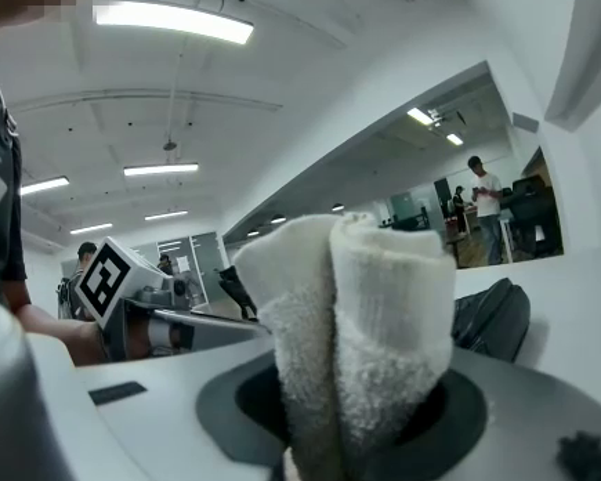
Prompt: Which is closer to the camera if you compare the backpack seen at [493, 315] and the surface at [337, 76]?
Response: the backpack seen at [493, 315]

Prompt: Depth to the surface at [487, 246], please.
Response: 2.24 m

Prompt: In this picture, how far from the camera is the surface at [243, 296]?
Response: 2.33 m

